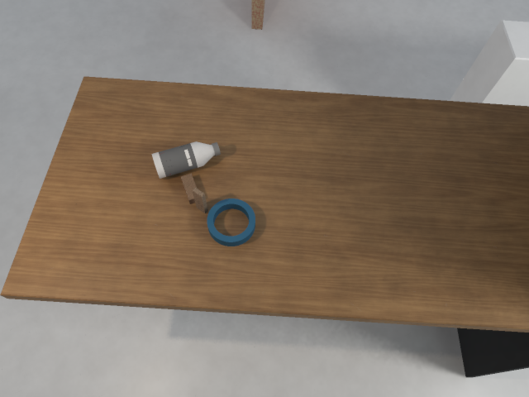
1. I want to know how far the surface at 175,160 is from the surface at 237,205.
169 mm
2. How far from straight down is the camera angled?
29°
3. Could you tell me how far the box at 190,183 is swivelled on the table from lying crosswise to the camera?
68°
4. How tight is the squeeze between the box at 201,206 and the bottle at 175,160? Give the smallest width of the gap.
83 mm
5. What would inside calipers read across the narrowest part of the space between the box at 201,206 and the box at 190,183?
8 mm
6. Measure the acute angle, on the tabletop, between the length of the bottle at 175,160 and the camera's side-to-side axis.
21°
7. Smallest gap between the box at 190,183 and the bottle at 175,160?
10 mm
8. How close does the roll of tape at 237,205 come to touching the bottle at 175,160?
102 mm
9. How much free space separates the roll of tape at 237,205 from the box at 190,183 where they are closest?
39 mm
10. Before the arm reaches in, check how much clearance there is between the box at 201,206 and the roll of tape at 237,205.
11 mm
